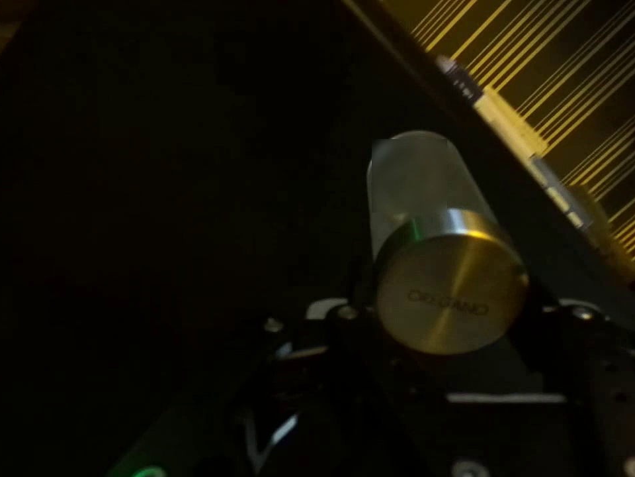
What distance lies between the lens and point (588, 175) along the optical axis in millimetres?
524

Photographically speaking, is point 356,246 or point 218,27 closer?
point 218,27

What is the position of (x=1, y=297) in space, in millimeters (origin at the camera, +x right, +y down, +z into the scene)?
(-208, 39, 333)

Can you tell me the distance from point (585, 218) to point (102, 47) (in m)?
0.48

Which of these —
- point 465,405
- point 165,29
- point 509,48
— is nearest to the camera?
point 465,405

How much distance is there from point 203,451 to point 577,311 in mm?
97

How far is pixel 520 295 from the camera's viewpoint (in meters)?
0.14

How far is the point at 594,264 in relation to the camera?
1.147 ft

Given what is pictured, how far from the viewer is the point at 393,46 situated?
280mm

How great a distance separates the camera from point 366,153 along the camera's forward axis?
305mm

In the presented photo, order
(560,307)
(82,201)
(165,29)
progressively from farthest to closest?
(82,201) → (165,29) → (560,307)

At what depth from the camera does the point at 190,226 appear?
1.049 feet

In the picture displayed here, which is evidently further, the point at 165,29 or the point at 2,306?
the point at 2,306

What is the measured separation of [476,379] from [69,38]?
365mm

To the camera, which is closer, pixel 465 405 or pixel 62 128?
pixel 465 405

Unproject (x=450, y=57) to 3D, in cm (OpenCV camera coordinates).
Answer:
(13.0, -17.6, 46.9)

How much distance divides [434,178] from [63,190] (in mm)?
240

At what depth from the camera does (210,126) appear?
11.62 inches

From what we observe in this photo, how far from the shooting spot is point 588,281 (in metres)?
0.36

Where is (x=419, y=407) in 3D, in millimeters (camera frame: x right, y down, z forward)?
(18, 29, 83)

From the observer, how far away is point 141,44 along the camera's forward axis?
0.28 m

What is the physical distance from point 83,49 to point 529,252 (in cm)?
31.2

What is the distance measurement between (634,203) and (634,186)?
0.02 meters
